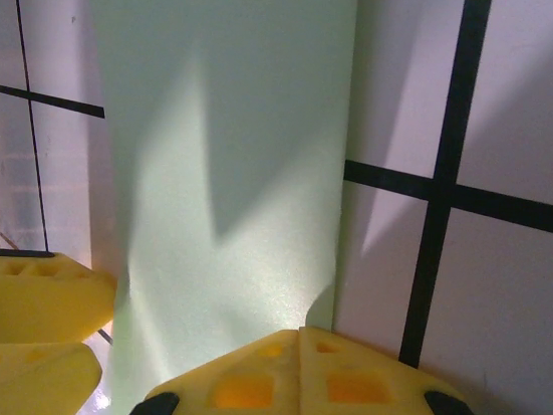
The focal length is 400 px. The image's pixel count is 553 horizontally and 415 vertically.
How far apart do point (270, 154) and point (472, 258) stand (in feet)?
0.153

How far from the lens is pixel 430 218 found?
0.223 ft

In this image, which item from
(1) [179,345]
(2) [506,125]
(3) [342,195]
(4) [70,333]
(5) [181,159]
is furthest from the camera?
(4) [70,333]

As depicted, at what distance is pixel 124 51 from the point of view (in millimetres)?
123

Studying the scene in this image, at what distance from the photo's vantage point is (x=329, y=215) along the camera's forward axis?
3.23 inches

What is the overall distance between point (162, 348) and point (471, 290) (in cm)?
11.3

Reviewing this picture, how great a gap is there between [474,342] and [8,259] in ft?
0.567

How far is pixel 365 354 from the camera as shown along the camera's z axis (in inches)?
3.00

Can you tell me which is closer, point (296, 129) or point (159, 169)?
point (296, 129)

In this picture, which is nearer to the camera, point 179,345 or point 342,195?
point 342,195

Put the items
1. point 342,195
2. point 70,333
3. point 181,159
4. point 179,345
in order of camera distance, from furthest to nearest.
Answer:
point 70,333 > point 179,345 > point 181,159 > point 342,195

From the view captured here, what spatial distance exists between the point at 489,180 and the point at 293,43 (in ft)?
0.151

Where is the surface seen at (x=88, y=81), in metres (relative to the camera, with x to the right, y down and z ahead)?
(-0.069, -0.046, 0.146)

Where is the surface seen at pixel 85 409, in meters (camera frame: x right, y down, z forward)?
(-0.106, 0.112, 0.222)

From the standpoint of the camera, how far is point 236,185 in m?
0.099

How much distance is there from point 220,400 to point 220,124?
62mm

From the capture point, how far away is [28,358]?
113 millimetres

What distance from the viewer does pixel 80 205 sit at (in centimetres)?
17.3

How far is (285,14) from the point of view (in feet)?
0.264

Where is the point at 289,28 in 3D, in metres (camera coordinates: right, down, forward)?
(0.003, -0.037, 0.080)

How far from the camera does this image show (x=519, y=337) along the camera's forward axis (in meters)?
0.062

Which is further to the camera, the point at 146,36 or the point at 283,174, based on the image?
the point at 146,36

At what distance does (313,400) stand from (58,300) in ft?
0.425
